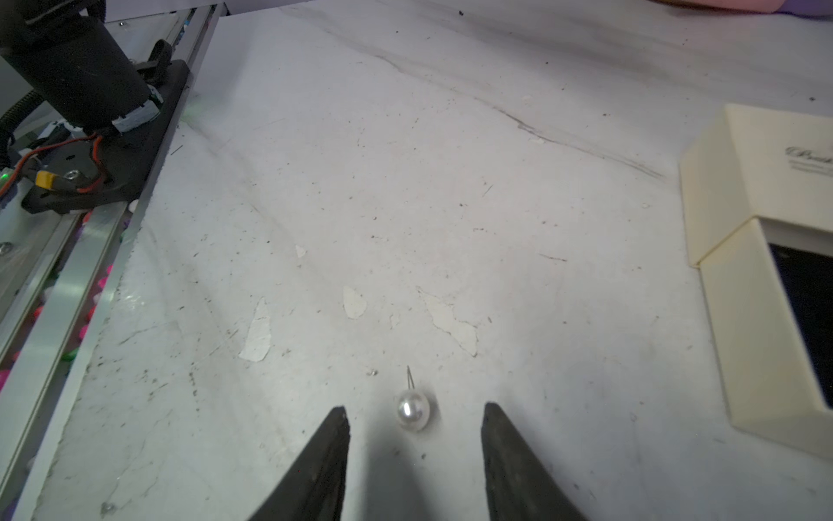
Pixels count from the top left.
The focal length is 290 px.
distance camera to the box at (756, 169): 5.0 inches
Cam view up-or-down from the gripper's centerline for the box: Up
L/R offset from the fingertips to the box: Right: 5.8 inches
